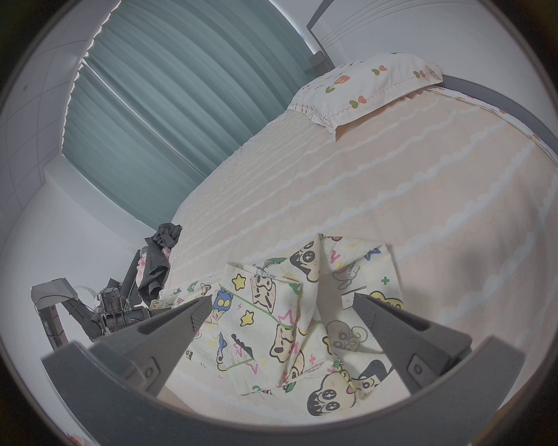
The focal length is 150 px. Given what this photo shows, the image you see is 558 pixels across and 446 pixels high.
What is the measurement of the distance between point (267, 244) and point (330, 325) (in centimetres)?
16.5

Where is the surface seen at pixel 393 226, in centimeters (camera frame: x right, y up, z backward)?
(13.2, -0.3, -14.8)

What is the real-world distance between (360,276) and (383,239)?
5.0cm

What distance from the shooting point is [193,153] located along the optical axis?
1.446 m

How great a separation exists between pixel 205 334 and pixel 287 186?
1.131ft

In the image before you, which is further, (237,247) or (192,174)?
(192,174)

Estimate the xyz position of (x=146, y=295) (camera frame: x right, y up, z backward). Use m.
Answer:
(-0.571, -0.311, -0.481)

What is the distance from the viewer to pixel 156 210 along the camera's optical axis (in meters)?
1.946

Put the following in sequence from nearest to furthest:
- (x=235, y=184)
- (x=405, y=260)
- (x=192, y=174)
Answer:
(x=405, y=260), (x=235, y=184), (x=192, y=174)

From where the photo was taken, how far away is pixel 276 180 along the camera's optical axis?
0.383 meters

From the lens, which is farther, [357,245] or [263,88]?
[263,88]

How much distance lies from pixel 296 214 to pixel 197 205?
812mm

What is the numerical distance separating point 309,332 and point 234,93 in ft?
5.455

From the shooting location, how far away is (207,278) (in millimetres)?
314

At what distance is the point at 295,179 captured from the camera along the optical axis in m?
0.329

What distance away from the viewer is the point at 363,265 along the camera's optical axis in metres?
0.148

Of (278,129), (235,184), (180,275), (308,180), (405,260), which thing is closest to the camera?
(405,260)

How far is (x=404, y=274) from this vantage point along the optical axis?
0.115 meters

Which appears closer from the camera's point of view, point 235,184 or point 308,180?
point 308,180

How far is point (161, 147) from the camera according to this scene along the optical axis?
51.87 inches

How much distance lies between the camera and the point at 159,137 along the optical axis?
1.236 metres

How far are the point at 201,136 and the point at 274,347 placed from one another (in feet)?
5.820

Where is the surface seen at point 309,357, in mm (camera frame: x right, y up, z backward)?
(26, -113, -100)
